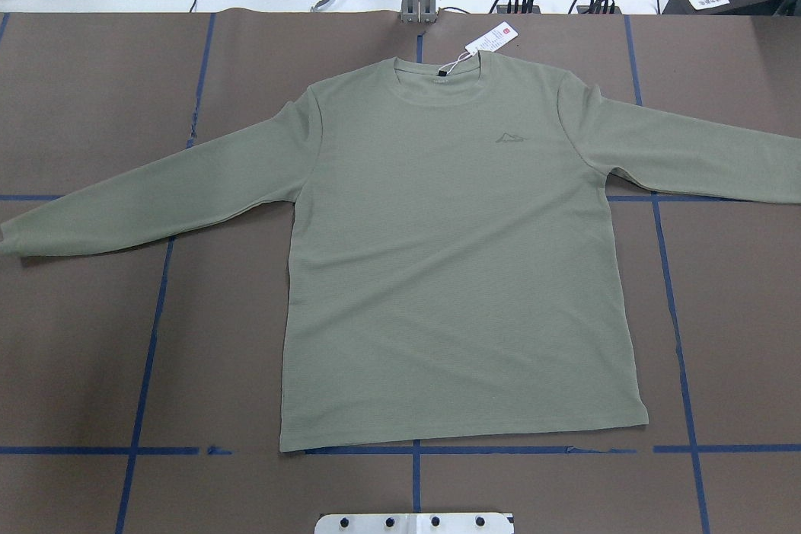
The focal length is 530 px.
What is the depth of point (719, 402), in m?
0.789
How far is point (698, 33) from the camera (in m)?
1.025
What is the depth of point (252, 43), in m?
1.011
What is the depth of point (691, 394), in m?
0.789
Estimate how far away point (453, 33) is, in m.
1.026
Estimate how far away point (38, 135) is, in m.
0.933
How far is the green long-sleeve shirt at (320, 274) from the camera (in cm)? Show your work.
Edges: (304, 99), (336, 449)
True size ≈ 59.8 cm
Apparent size = √((336 − 304)² + (449 − 99)²) = 351 px
Distance from the camera = focal length × true size ÷ apparent size = 530 × 59.8 ÷ 351 = 90.3 cm
